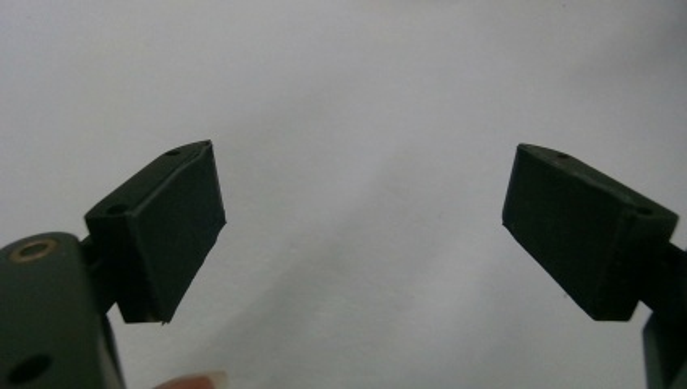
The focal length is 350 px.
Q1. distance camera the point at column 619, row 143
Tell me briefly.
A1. Estimated at 0.185 meters.

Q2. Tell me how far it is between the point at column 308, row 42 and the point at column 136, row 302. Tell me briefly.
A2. About 0.179 meters apart.

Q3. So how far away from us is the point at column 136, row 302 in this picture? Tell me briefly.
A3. That's 0.072 meters.

